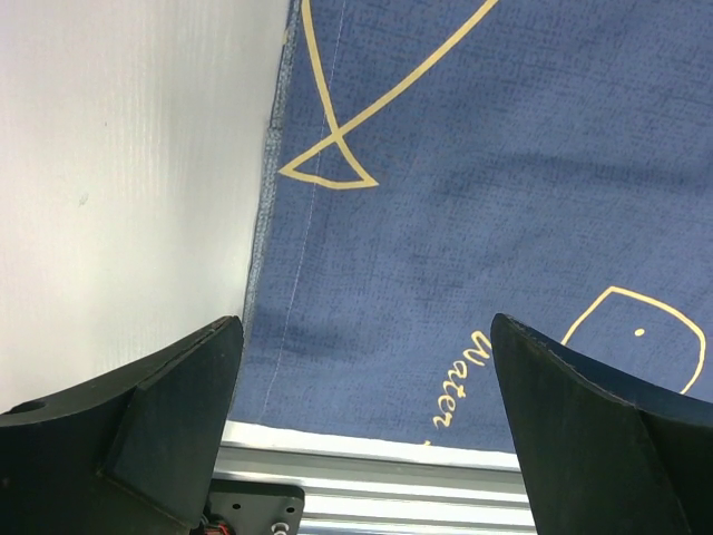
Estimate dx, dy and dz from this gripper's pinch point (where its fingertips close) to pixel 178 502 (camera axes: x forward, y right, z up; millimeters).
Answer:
(-49, -44, -35)

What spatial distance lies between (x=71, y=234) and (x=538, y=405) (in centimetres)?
23.6

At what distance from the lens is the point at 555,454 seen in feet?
0.324

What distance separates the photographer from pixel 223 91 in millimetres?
204

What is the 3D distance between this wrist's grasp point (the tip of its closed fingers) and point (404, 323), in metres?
0.118

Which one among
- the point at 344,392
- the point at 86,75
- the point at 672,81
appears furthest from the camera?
the point at 344,392

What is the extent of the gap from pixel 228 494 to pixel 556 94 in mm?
337

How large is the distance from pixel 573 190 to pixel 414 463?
23.2 centimetres

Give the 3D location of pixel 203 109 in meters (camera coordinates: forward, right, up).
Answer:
(0.206, -0.076, 0.076)

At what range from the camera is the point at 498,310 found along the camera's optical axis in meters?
0.271

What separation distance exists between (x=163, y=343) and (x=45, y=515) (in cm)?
21.3

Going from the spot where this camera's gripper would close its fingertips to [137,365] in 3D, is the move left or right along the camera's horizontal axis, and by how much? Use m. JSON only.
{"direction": "left", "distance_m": 0.051}

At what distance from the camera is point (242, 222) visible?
23.3 centimetres

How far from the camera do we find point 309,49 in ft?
0.639

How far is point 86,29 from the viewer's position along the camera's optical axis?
187 millimetres

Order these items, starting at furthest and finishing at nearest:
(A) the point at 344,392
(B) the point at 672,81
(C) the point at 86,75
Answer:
(A) the point at 344,392 > (B) the point at 672,81 > (C) the point at 86,75

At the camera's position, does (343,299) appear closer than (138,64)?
No

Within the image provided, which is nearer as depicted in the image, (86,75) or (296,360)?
(86,75)

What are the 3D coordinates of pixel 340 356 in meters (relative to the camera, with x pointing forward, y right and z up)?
(0.265, -0.013, -0.053)

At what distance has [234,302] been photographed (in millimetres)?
255

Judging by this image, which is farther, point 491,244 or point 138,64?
point 491,244

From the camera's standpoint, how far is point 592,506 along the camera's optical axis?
85 millimetres

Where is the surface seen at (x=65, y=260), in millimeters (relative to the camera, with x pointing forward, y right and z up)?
(233, -161, 4)

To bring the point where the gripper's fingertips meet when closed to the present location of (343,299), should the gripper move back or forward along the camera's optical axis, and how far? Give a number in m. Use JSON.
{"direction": "forward", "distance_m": 0.102}

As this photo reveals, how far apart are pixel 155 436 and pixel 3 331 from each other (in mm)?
229

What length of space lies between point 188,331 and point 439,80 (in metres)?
0.198

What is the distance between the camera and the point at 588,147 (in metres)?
0.229
